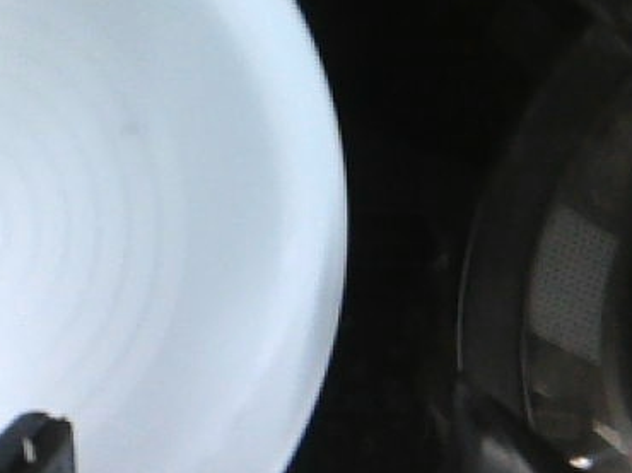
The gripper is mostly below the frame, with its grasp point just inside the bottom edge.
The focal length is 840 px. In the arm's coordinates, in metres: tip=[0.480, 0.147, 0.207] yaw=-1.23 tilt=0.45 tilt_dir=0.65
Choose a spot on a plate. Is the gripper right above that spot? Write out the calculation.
Plate: pixel (19, 147)
Going straight down, the gripper lands at: (298, 416)
Offset right in the picture: about -0.061 m
Offset up in the picture: about 0.059 m
Picture right, in the arm's axes = (cos(yaw), sin(yaw)) = (cos(-1.23), sin(-1.23)) = (0.334, -0.942)
Picture up, in the arm's axes = (-sin(yaw), cos(yaw)) = (0.942, 0.334)
Move = offset right * picture right + offset up * picture up = -0.061 * (0.334, -0.942) + 0.059 * (0.942, 0.334) = (0.035, 0.077) m
Target = tip + move = (0.480, 0.147) + (0.035, 0.077) = (0.515, 0.224) m
Length of the move = sqrt(0.035^2 + 0.077^2) = 0.085 m
Lined up (within 0.02 m)? 0.085 >= 0.02, so no
